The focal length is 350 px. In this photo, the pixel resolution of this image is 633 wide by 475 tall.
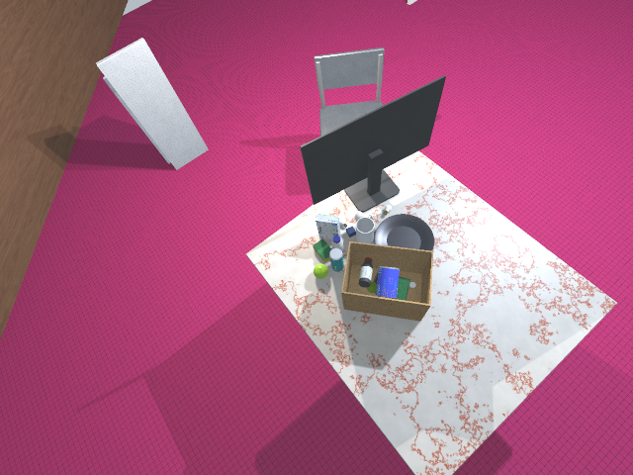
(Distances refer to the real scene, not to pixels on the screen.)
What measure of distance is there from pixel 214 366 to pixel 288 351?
477 mm

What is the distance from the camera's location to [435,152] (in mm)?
2710

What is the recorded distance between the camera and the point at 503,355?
1251mm

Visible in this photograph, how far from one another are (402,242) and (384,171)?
382mm

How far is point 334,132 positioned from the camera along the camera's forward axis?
3.876ft

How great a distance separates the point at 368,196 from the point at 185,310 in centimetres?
152.8

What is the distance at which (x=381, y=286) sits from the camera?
1.234m

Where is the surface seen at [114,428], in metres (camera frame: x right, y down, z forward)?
(-1.214, 1.149, 2.074)

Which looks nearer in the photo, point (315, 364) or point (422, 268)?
point (422, 268)

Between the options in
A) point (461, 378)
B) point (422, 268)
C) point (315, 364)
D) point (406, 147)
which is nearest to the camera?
point (461, 378)

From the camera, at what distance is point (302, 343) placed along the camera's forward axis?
2171 millimetres

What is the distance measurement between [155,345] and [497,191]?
259.7 cm

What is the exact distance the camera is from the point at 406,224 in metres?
1.525

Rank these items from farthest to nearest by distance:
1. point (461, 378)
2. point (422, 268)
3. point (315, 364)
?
1. point (315, 364)
2. point (422, 268)
3. point (461, 378)

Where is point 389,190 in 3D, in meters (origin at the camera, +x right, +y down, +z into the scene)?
(0.339, -0.219, 1.609)

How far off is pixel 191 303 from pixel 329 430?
1213 mm

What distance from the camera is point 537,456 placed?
5.839ft

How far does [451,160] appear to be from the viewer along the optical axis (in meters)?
2.660

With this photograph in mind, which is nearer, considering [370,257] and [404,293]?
[404,293]

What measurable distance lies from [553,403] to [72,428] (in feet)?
9.156

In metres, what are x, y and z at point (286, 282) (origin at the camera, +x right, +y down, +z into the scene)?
(-0.129, 0.192, 1.474)

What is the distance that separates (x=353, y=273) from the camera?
4.770 feet

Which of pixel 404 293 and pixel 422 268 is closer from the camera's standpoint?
pixel 404 293
